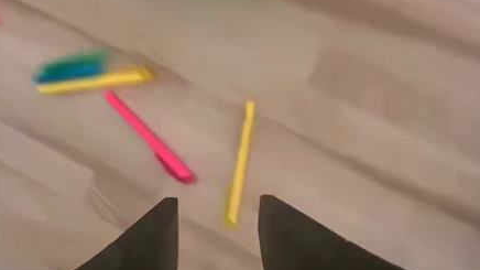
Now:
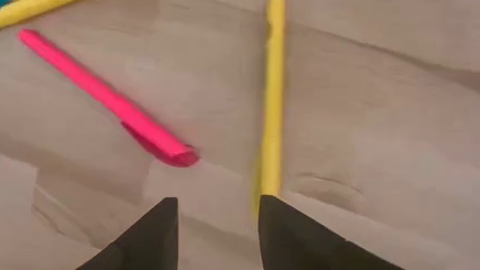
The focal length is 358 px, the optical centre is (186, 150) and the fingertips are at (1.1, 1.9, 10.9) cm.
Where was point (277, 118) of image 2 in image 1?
[243, 164]
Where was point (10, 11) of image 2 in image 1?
[101, 80]
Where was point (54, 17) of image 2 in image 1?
[126, 87]
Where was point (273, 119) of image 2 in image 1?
[241, 165]
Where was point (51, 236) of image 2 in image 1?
[93, 219]
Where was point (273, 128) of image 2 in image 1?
[241, 170]
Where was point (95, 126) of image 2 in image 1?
[137, 152]
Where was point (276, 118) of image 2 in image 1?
[243, 165]
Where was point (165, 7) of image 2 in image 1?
[191, 93]
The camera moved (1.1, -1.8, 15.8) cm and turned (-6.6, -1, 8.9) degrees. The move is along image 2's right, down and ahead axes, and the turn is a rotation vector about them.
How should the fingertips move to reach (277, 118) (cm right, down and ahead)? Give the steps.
Same point in image 1: (243, 164)
Lens distortion: small
With the camera's turn undone = (243, 164) rotated by (6.6, 1, -8.9) degrees = (248, 113)
Disparity in x = 248 − 277 = -29 px
Pixels from centre = 248 − 186 = 62 px
Depth = (focal length × move right − pixels from centre × move ahead) ÷ disparity = (358 × 1.1 − 62 × 15.8) ÷ (-29) = (393.8 − 979.6) ÷ (-29) = -585.8 ÷ (-29) = 20.2 cm
Right of the camera = (x − centre x) × depth ÷ focal length = (277 − 186) × 20.2 ÷ 358 = 5.1 cm
Down from the camera = (y − centre y) × depth ÷ focal length = (118 − 150) × 20.2 ÷ 358 = -1.8 cm
Offset = (right, down, depth) − fingertips = (5.1, -1.8, 20.2) − (1.1, 1.9, 10.9) = (4.0, -3.7, 9.3) cm
Would closing now pinch that exact spot? no
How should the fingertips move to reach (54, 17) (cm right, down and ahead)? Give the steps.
Same point in image 1: (126, 87)
Lens distortion: small
With the camera's turn undone = (126, 87) rotated by (6.6, 1, -8.9) degrees = (118, 54)
Disparity in x = 118 − 54 = 64 px
Pixels from centre = 118 − 186 = -68 px
Depth = (focal length × move right − pixels from centre × move ahead) ÷ disparity = (358 × 1.1 − (-68) × 15.8) ÷ 64 = (393.8 − (-1074.4)) ÷ 64 = 1468.2 ÷ 64 = 22.9 cm
Right of the camera ≈ -8.5 cm
Down from the camera ≈ -8.6 cm
Offset = (right, down, depth) − fingertips = (-8.5, -8.6, 22.9) − (1.1, 1.9, 10.9) = (-9.6, -10.5, 12.0) cm
Would closing now pinch that exact spot? no
